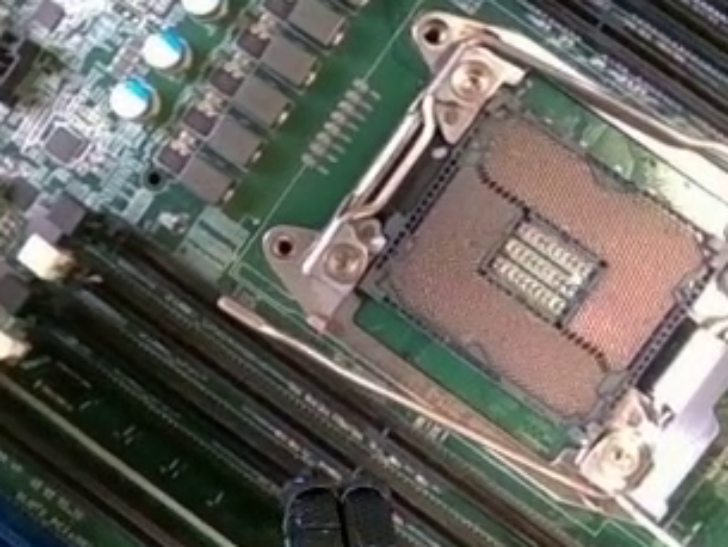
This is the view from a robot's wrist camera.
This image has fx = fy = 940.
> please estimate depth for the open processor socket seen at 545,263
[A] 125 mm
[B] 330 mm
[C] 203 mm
[C]
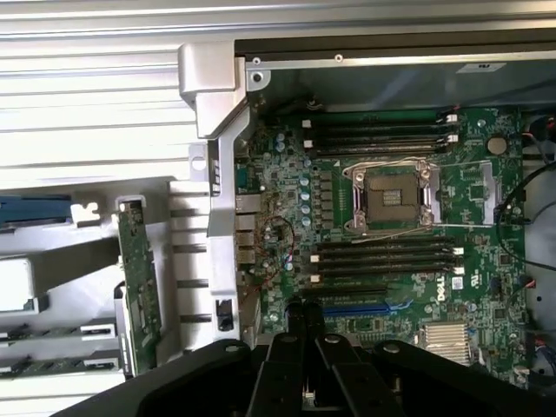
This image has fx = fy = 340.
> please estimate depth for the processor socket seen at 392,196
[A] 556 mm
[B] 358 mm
[B]
